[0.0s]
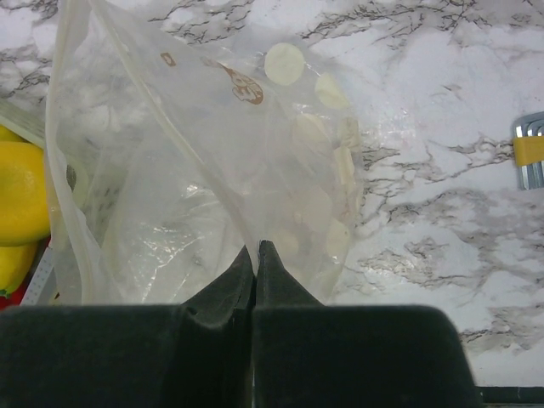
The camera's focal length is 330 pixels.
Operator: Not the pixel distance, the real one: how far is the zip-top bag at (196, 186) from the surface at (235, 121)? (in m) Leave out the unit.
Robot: 0.073
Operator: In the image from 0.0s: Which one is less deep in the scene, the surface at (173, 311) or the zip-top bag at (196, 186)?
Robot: surface at (173, 311)
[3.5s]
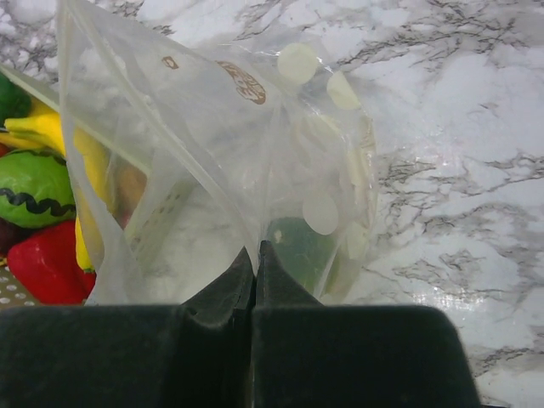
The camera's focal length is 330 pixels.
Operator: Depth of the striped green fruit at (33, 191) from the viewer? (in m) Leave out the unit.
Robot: 0.317
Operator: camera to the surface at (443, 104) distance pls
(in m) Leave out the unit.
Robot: 0.294
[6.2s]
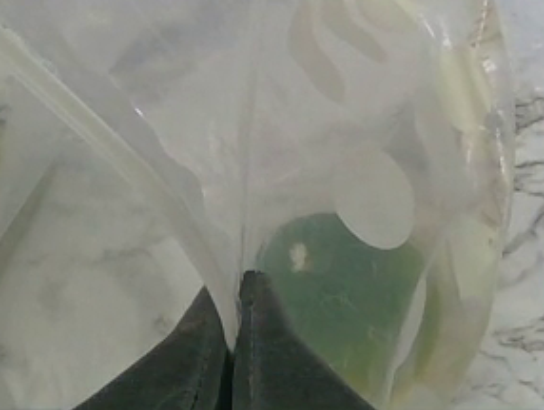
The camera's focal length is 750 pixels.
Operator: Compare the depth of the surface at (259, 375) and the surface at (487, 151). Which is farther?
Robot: surface at (487, 151)
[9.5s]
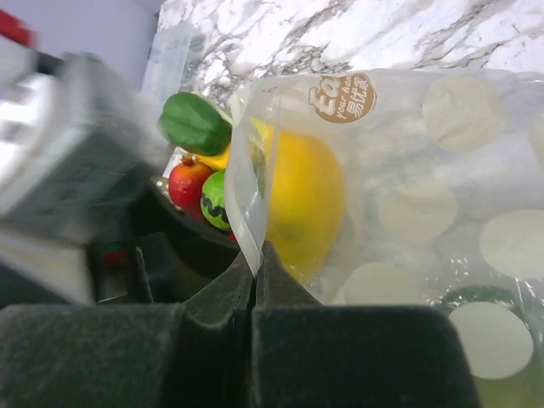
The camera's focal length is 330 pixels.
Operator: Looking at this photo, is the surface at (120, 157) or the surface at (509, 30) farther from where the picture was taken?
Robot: surface at (509, 30)
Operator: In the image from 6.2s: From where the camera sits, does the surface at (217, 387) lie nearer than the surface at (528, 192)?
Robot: yep
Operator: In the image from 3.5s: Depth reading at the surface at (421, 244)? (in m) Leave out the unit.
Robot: 0.297
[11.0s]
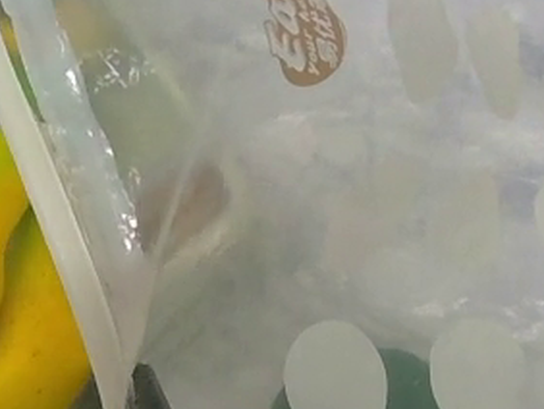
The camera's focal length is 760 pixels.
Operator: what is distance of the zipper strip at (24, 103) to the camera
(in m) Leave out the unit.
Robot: 0.121
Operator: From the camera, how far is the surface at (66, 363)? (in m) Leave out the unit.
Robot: 0.132
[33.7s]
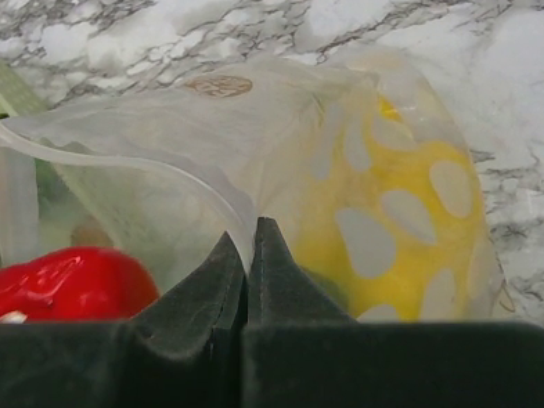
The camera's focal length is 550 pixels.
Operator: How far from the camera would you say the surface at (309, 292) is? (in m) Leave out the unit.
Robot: 0.095
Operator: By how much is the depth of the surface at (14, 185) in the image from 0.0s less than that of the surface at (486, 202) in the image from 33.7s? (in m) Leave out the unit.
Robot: 0.132
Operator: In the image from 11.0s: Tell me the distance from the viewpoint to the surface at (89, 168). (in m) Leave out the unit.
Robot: 0.130
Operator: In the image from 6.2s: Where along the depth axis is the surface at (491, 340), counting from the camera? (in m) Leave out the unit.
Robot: 0.312
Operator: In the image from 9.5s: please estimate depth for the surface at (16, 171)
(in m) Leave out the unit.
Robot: 0.079
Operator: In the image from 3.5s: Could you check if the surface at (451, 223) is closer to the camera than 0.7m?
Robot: yep
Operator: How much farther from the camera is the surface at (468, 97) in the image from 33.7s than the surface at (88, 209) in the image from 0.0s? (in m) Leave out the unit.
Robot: 0.086
